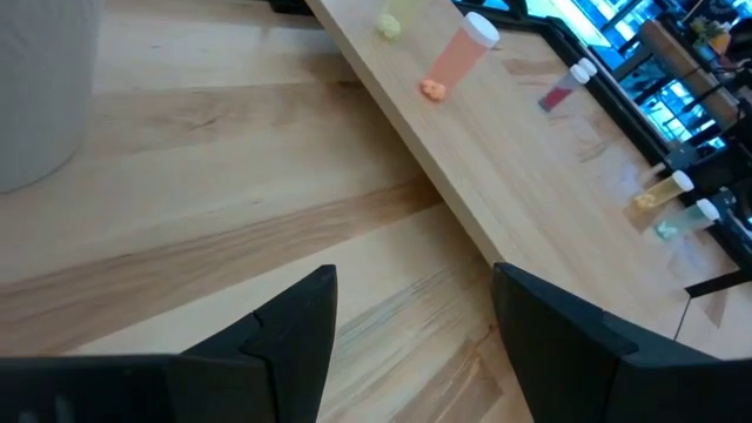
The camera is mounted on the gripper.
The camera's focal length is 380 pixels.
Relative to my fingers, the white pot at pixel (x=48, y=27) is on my left.
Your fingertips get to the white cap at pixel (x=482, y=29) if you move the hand 0.057 m to the right, 0.085 m up and 0.180 m forward.
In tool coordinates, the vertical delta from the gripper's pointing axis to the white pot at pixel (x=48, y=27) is 0.072 m up.
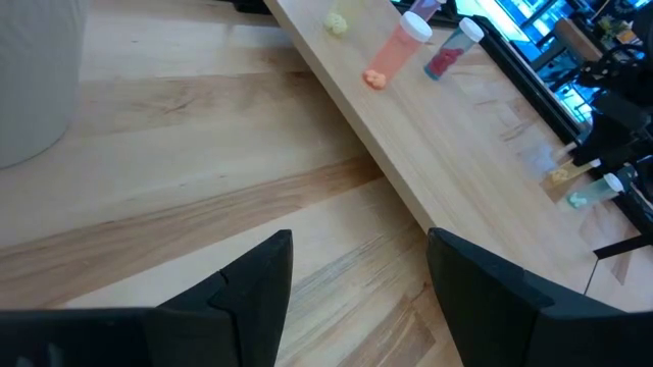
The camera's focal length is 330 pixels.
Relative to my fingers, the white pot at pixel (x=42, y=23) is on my left.
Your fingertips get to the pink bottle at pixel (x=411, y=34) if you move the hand 0.052 m to the right, 0.079 m up and 0.179 m forward.
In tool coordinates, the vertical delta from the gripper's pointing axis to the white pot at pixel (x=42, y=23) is 0.072 m up.
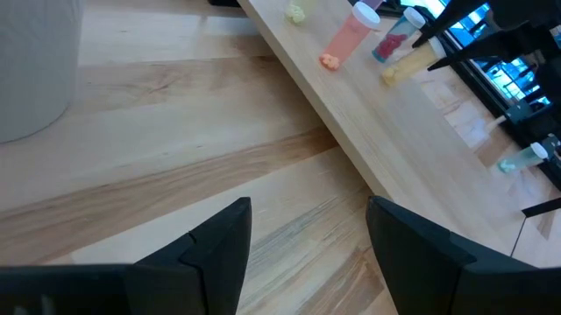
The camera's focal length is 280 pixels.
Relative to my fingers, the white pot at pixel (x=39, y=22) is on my left.
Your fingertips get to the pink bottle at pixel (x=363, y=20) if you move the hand 0.059 m to the right, 0.086 m up and 0.177 m forward.
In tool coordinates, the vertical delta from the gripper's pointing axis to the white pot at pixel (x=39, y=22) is 0.071 m up.
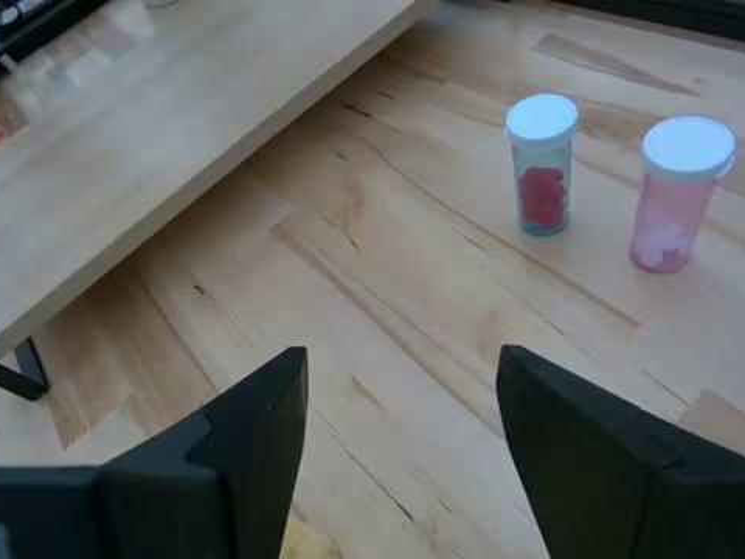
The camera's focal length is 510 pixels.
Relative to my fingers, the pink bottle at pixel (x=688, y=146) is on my right.
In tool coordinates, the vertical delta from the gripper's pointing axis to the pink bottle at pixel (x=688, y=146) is 0.038 m up.
